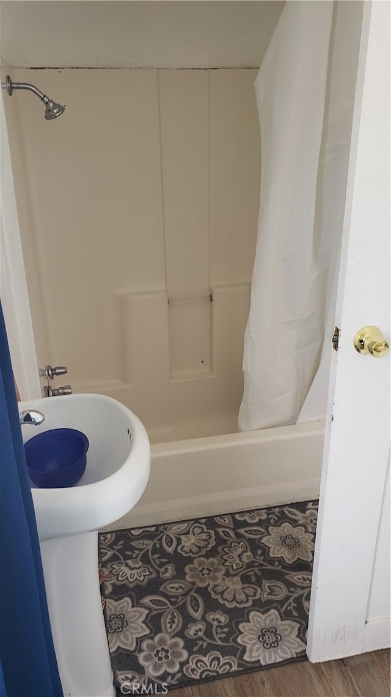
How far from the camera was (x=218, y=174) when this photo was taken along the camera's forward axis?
89.0 inches

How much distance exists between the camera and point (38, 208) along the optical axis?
2.12m

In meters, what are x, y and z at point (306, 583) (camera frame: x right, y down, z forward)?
(0.36, 0.75, 1.63)

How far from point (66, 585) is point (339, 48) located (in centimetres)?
165

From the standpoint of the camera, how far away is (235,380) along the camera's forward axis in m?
2.57

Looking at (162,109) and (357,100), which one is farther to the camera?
(162,109)

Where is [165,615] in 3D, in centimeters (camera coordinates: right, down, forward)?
(-9, 80, 154)

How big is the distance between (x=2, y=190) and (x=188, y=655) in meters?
1.36

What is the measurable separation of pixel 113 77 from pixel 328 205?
1024 millimetres

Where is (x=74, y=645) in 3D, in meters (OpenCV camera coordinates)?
(-0.29, 0.71, 1.23)

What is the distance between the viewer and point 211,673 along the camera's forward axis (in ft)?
4.52

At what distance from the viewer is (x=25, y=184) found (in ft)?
6.70

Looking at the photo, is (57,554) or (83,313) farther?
(83,313)

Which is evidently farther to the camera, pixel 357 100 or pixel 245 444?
pixel 245 444

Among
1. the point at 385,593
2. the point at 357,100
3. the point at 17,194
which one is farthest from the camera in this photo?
the point at 17,194

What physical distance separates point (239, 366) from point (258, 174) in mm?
914

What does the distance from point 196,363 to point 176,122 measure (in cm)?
110

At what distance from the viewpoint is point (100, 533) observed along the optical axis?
185 cm

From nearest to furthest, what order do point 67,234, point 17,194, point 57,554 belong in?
point 57,554 < point 17,194 < point 67,234

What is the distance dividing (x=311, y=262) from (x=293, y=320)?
0.71 ft

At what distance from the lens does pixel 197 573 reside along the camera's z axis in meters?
1.68

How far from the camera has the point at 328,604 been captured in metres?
1.32

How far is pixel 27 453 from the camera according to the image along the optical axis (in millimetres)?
1149
